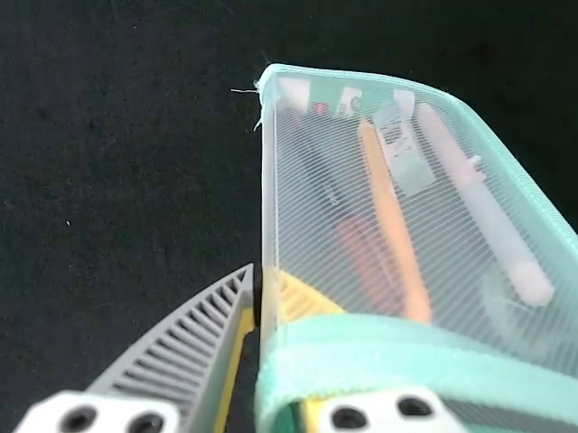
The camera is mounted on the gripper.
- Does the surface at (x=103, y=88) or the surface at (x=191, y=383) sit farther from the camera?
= surface at (x=103, y=88)
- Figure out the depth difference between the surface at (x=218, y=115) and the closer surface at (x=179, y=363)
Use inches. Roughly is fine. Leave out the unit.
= 7
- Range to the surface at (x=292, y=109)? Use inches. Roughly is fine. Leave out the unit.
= 10
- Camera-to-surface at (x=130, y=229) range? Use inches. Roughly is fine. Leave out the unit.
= 10
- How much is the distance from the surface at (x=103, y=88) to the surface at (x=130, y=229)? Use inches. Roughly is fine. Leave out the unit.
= 4
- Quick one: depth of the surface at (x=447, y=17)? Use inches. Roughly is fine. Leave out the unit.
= 10
